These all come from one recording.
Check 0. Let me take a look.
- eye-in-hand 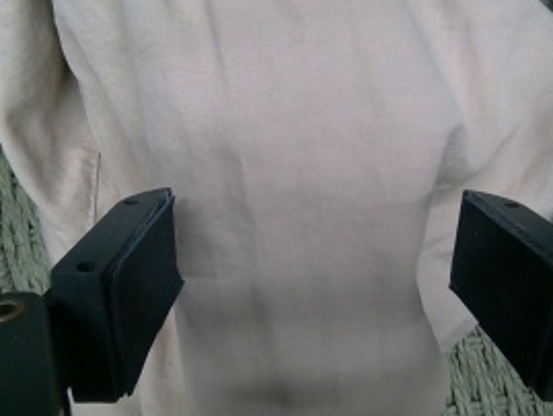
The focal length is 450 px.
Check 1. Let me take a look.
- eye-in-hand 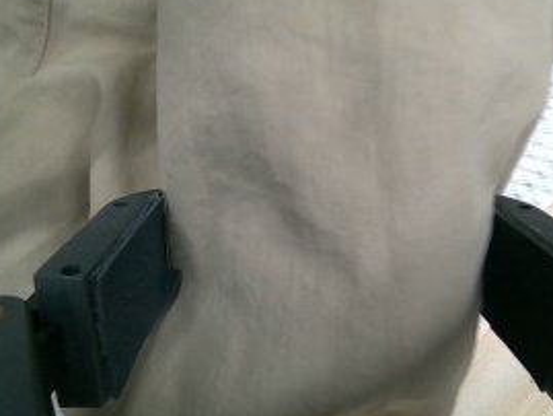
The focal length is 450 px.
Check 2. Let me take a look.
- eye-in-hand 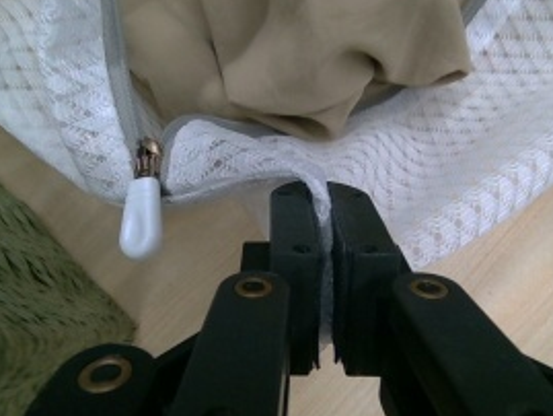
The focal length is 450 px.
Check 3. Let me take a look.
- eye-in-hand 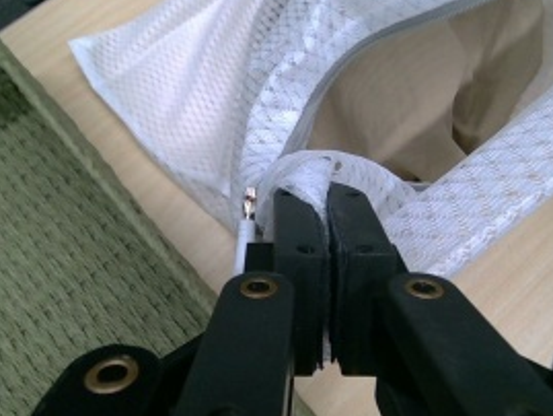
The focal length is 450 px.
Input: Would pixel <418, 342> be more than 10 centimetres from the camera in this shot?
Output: Nope
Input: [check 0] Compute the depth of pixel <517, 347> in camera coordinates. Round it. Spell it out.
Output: Eight centimetres
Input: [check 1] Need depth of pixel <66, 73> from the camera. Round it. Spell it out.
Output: Eleven centimetres
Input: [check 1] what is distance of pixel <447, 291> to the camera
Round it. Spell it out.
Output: Seven centimetres
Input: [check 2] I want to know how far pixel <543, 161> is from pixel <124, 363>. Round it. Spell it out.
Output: Sixteen centimetres
